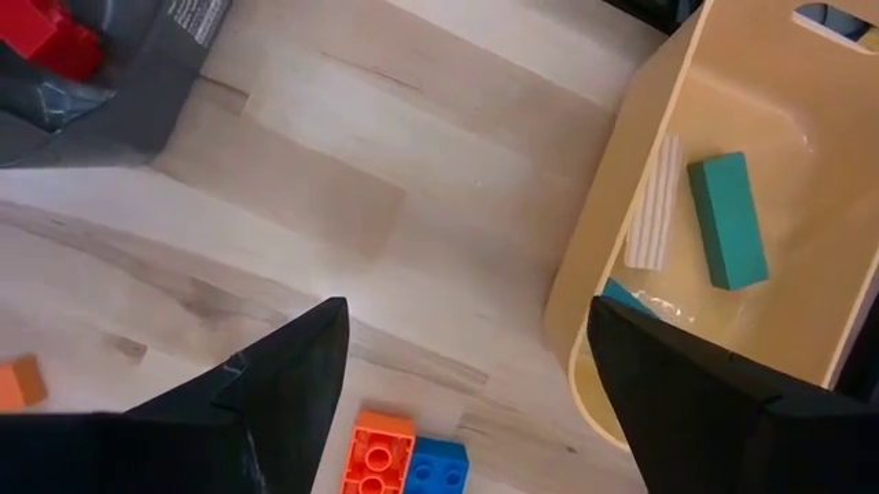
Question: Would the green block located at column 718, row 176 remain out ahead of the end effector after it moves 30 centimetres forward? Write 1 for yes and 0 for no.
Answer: 0

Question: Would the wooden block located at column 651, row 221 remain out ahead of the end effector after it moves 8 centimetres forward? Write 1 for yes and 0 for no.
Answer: 1

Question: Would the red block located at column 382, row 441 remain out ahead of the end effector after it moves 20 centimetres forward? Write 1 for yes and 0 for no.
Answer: 0

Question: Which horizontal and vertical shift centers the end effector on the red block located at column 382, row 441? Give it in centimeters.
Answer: 4.0 centimetres left / 12.1 centimetres down

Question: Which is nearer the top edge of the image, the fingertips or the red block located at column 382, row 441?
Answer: the fingertips

